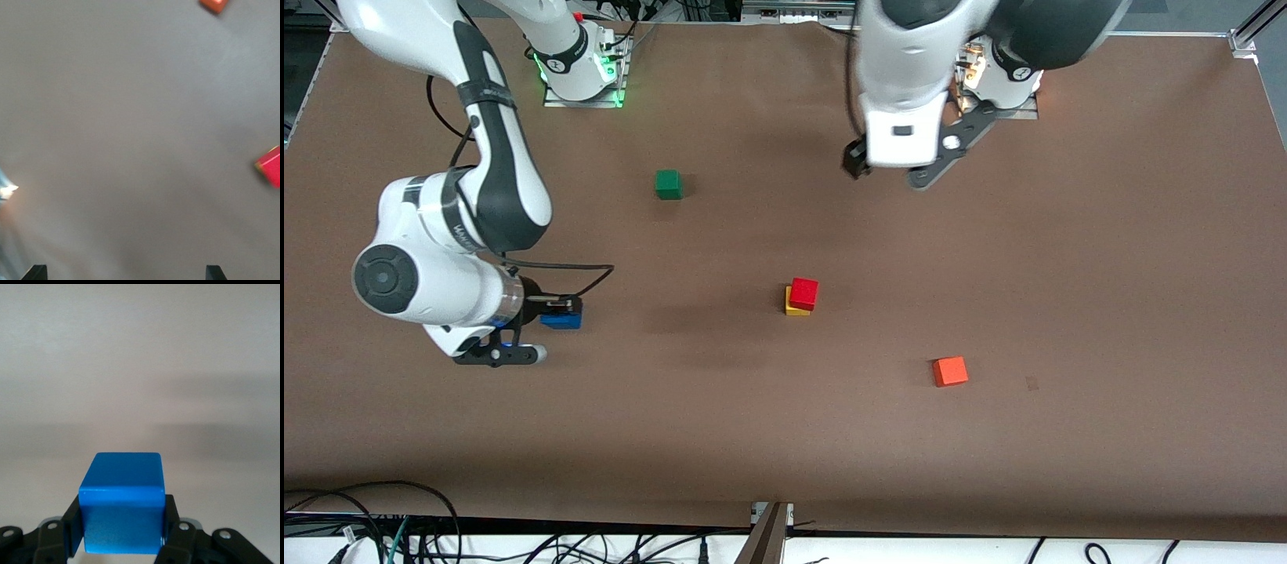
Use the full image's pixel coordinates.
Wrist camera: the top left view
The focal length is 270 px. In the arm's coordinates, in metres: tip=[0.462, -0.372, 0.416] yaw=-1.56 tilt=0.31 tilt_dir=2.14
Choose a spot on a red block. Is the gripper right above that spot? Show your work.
Red block: pixel (278, 166)
Spot straight below the gripper: (191, 149)
Offset right in the picture: about 0.162 m
Offset up in the picture: about -0.021 m
Picture right, in the arm's axes = (cos(yaw), sin(yaw)) = (cos(-1.56), sin(-1.56)) = (0.011, -1.000)
Picture up, in the arm's axes = (-sin(yaw), cos(yaw)) = (1.000, 0.011)
Move = offset right * picture right + offset up * picture up = 0.162 * (0.011, -1.000) + (-0.021) * (1.000, 0.011) = (-0.019, -0.162) m
Goal = tip + move = (0.462, -0.372) + (-0.019, -0.162) = (0.443, -0.534) m
Length of the move = sqrt((-0.019)^2 + (-0.162)^2) = 0.163 m
Lined up (within 0.02 m)? 0.163 >= 0.02, so no
